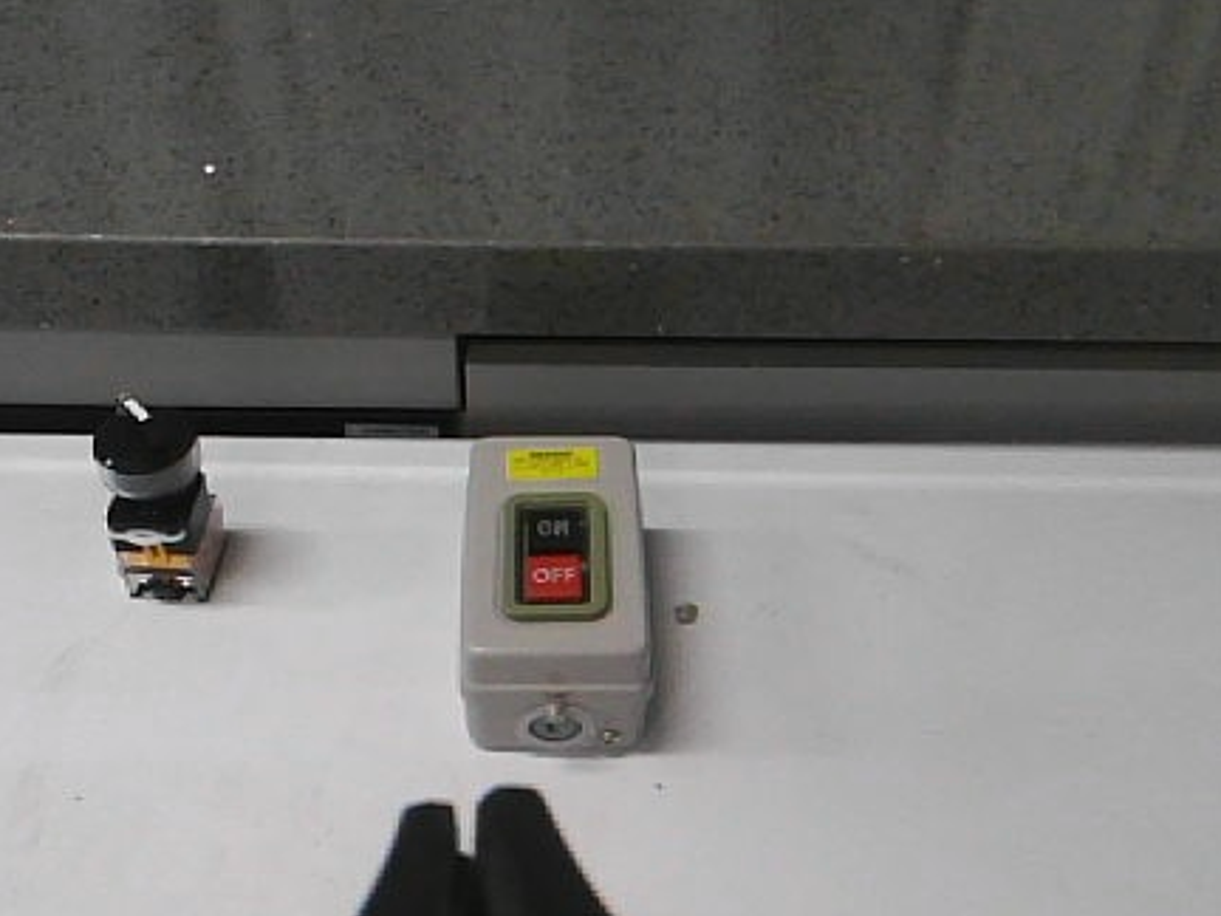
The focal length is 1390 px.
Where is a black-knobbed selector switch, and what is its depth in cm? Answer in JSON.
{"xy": [165, 515], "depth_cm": 46.7}
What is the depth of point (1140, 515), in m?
0.512
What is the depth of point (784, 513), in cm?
51.9
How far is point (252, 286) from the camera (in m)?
0.501
